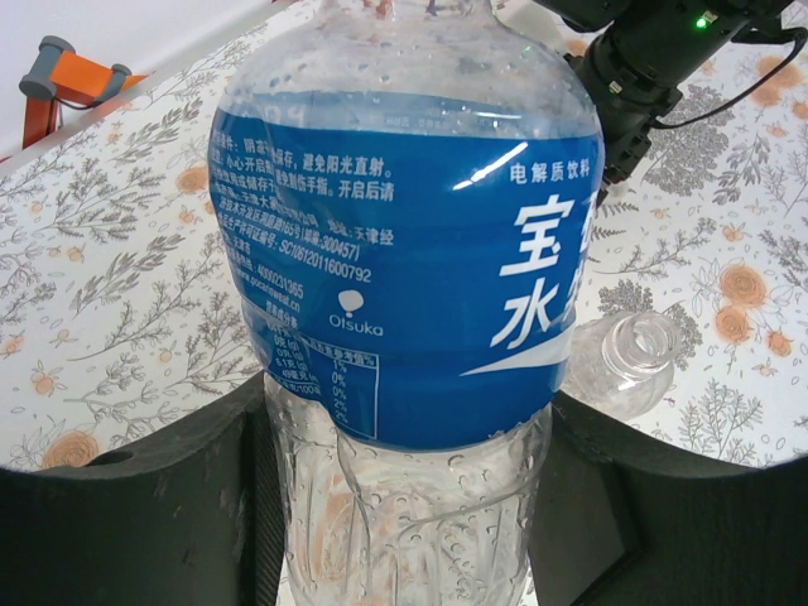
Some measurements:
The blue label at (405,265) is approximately 2 inches in width.
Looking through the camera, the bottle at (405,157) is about 2 inches away.
